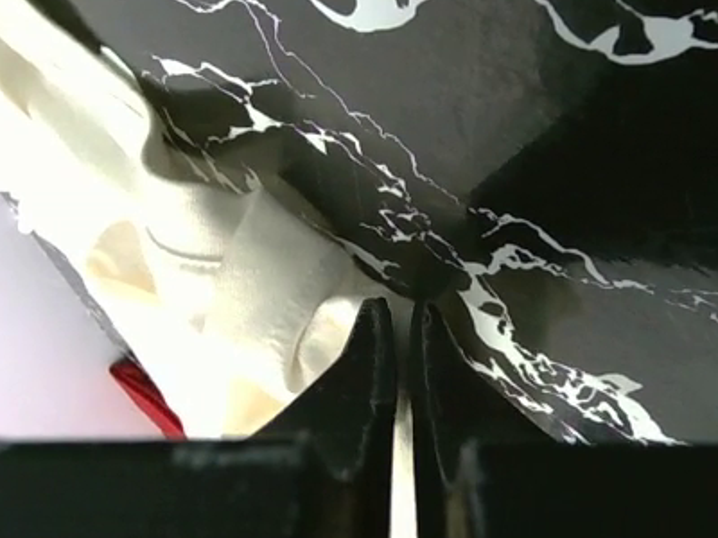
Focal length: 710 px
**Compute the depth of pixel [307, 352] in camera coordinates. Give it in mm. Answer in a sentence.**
The z-distance from the camera to pixel [307, 352] is 177 millimeters.

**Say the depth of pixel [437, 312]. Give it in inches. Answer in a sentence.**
From where the picture was taken, pixel [437, 312] is about 5.4 inches away.

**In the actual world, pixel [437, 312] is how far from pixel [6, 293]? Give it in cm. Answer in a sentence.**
The segment joining pixel [437, 312] and pixel [6, 293] has a length of 65.6 centimeters.

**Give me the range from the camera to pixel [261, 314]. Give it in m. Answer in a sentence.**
In camera coordinates, pixel [261, 314] has a depth of 0.176 meters.

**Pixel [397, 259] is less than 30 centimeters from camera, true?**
yep

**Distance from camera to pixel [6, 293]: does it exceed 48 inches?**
nope

